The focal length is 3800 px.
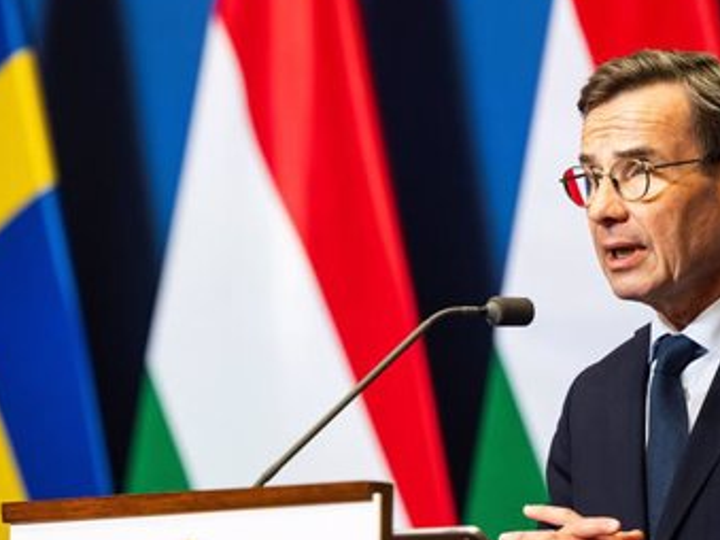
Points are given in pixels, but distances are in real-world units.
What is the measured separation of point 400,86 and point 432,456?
128 cm

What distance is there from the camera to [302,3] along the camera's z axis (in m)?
7.83

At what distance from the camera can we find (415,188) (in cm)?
822

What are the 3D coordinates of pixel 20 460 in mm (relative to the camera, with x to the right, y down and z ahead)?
(-710, 397, 7927)

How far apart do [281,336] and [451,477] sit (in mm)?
571

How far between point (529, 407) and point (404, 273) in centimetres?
48

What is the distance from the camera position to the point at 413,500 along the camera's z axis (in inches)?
285

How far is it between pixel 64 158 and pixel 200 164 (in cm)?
117

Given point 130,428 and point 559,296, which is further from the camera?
point 130,428

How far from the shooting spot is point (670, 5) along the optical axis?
23.7 ft

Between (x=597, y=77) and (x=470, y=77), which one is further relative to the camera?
(x=470, y=77)

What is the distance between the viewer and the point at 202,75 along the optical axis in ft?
25.8

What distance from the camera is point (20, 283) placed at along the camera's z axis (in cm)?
807

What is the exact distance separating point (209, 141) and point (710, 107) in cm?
264

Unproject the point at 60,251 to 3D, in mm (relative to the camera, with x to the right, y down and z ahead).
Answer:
(-635, -38, 8043)

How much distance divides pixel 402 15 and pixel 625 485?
3.45 m

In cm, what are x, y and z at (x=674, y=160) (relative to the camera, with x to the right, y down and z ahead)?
(43, -15, 520)

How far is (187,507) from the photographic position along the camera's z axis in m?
3.78

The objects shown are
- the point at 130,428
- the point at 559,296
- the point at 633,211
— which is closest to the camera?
the point at 633,211

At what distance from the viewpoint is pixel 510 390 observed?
724 centimetres

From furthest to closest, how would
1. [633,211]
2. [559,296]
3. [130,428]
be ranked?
[130,428], [559,296], [633,211]

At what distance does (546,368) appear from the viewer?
718cm

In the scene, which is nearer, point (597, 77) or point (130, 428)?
point (597, 77)
